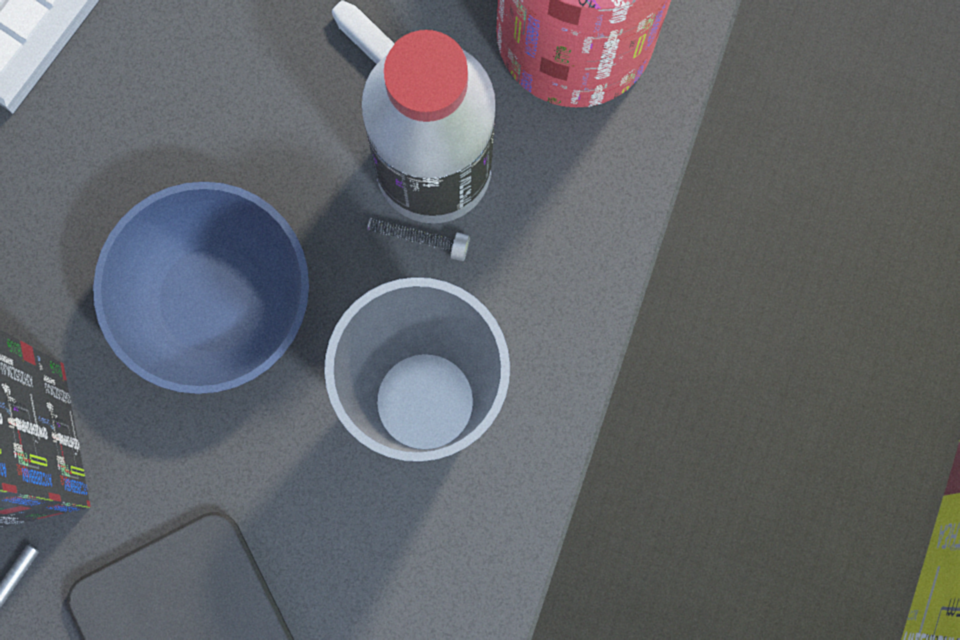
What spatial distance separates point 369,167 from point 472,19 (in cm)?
8.1

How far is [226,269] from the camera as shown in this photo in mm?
698

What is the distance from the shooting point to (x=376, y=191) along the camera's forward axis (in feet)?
2.32

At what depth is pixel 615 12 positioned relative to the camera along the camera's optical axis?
0.59 meters

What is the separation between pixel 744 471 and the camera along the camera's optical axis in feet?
4.63

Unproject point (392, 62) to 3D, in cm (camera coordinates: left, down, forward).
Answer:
(3.1, -9.1, 57.6)

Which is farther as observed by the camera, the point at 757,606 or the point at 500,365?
the point at 757,606

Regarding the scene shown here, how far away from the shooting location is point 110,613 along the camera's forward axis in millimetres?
671

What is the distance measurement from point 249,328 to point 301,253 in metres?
0.05

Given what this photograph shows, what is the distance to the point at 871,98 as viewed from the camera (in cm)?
146.5

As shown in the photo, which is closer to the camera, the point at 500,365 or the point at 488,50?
the point at 500,365

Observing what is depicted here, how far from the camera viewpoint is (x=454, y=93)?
0.57m

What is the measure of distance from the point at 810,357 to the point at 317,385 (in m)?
0.82

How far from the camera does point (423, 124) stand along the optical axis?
0.59m

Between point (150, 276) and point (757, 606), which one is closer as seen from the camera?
point (150, 276)

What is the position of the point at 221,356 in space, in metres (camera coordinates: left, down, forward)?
(0.110, 0.015, 0.690)

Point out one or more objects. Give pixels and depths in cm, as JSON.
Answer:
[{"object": "bowl", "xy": [201, 287], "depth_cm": 69.7}, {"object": "bolt", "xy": [424, 238], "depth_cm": 69.7}]

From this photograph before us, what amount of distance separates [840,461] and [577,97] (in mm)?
799
